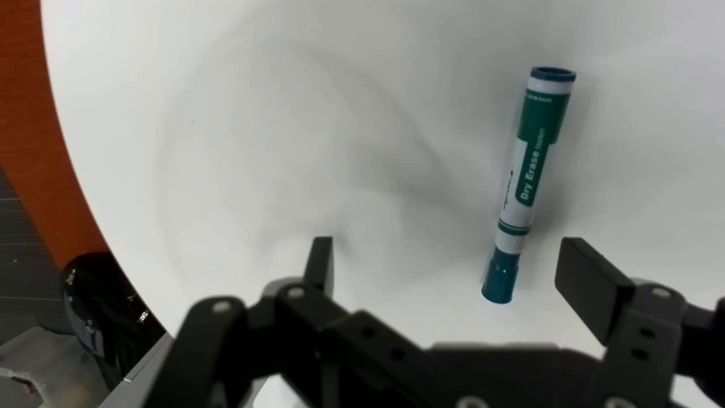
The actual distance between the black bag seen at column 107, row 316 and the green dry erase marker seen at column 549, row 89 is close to 154 centimeters.
